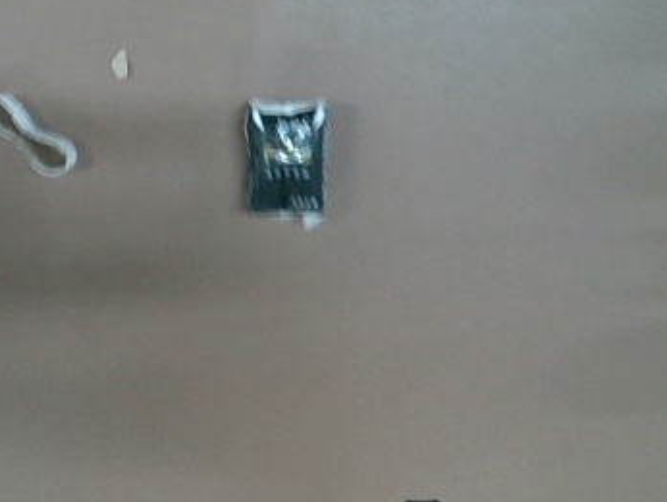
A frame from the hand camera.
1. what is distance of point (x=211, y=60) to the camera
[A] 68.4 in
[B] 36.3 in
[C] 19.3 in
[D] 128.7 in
C
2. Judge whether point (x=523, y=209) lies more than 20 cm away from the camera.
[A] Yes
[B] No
A
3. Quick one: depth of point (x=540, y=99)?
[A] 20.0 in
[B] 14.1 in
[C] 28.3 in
A
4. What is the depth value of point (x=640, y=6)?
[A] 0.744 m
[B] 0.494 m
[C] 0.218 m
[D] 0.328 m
B
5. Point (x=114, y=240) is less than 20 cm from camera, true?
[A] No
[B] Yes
A
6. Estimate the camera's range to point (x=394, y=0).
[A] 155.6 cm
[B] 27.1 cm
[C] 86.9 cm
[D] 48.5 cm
D
